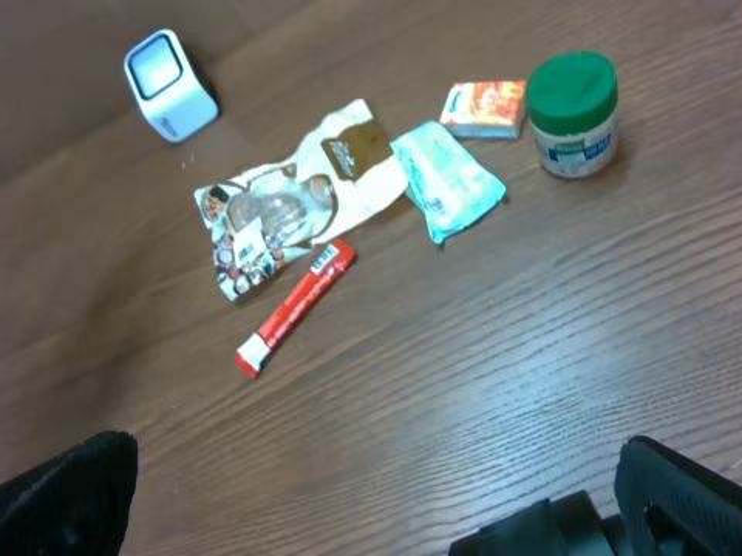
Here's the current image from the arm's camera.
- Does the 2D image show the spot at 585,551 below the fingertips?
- Yes.
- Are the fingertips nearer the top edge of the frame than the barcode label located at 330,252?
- No.
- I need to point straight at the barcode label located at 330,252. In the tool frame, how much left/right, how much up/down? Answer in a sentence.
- Shift 0.052 m to the left and 0.116 m down.
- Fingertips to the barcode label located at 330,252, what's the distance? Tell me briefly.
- 0.413 m.
